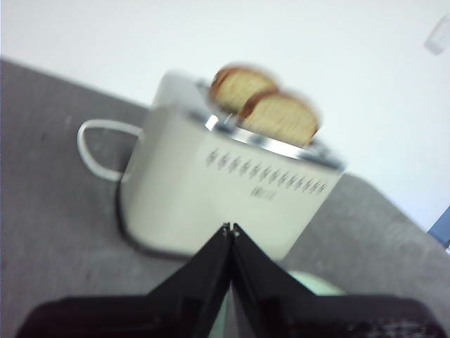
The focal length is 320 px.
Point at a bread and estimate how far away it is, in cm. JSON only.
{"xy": [281, 118], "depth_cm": 34.9}
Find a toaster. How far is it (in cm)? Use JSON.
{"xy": [232, 191], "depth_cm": 35.1}
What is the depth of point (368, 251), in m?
0.667
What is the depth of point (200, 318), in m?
0.071
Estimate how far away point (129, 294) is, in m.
0.320
